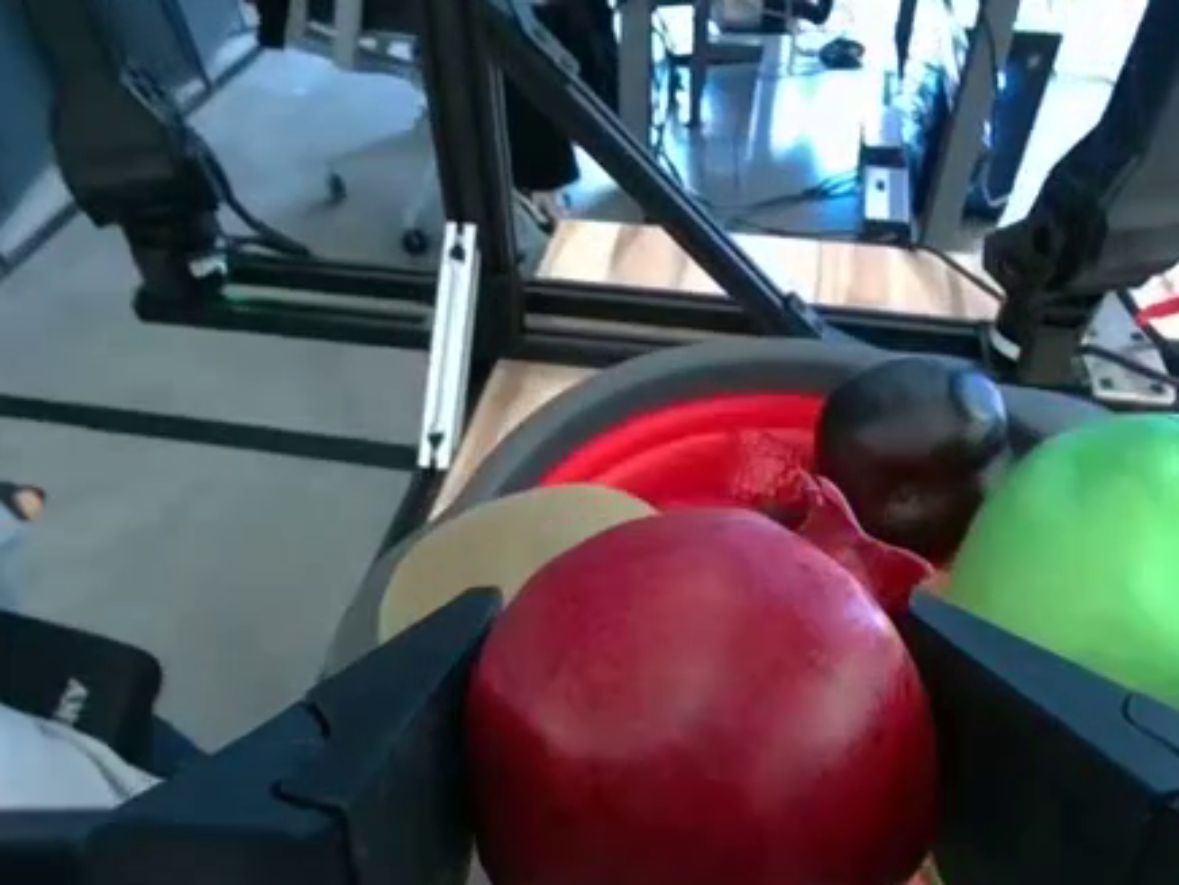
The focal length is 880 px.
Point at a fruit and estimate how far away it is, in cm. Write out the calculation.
Position in the image: (701, 726)
Endpoints: (469, 743), (931, 738)
Apparent span = √((931 − 469)² + (743 − 738)²) = 462 px
True span ≈ 4.4 cm
Depth = focal length × true span ÷ apparent span = 880 × 4.4 ÷ 462 = 8.4 cm
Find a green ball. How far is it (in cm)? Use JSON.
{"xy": [1172, 556], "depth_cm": 15.6}
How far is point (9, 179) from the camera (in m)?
2.369
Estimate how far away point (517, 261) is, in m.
0.583
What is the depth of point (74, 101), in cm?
51.7
